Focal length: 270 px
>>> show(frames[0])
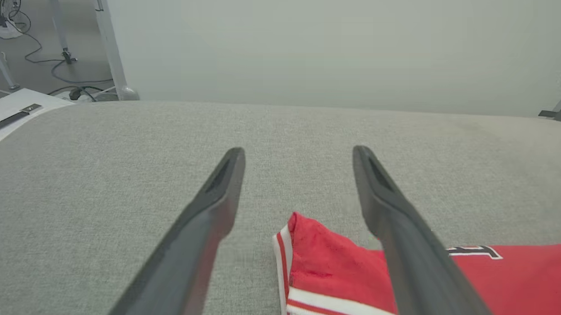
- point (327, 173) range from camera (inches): 12
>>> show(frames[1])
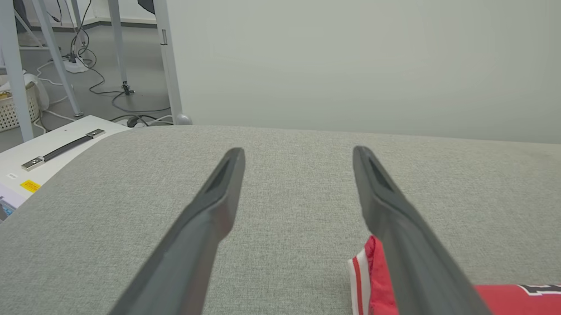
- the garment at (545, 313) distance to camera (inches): 8
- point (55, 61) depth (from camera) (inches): 37
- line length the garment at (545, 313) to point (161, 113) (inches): 46
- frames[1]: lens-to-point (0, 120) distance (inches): 36
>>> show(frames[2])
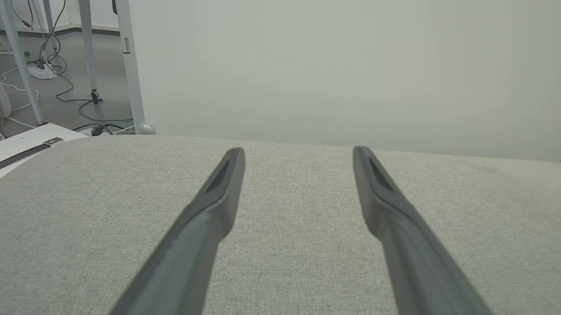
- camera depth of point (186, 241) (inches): 3
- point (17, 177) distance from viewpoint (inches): 12
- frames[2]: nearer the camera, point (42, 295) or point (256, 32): point (42, 295)
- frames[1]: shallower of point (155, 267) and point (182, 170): point (155, 267)
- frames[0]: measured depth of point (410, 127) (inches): 16
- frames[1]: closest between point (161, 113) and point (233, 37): point (233, 37)
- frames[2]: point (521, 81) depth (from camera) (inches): 21
